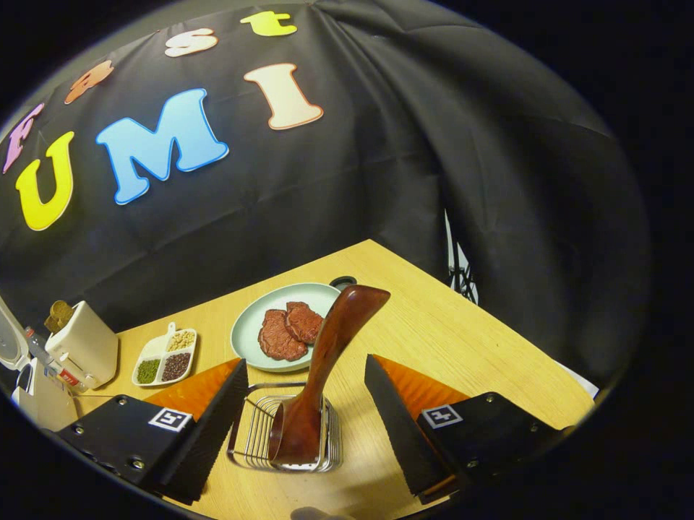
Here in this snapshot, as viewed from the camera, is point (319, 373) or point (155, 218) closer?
point (319, 373)

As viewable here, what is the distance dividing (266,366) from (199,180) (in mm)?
520

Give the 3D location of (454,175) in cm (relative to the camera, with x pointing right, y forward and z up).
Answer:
(29.5, 53.8, 25.1)

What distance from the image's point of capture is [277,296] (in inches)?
16.02

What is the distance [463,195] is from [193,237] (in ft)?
2.363

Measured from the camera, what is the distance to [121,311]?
1.443ft

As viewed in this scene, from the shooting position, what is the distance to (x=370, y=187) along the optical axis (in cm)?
64.1

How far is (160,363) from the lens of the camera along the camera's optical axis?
0.912 ft

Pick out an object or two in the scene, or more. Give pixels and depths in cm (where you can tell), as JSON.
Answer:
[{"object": "white divided dish", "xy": [164, 355], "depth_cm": 29.5}, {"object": "toaster", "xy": [83, 347]}, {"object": "pale green plate", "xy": [253, 347], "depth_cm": 30.7}, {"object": "wire chopstick holder", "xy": [257, 435]}]

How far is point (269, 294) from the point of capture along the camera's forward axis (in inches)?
15.91

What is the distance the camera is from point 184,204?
0.474 m

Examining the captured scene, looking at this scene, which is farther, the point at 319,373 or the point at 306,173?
the point at 306,173

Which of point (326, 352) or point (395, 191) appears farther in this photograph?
point (395, 191)

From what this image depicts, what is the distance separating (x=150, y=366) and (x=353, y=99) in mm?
919

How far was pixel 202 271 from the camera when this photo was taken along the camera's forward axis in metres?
0.542

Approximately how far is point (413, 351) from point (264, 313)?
25.7cm

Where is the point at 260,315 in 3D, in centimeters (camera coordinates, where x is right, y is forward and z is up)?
(-14.8, 37.6, -11.0)

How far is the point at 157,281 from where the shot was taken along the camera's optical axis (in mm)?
487
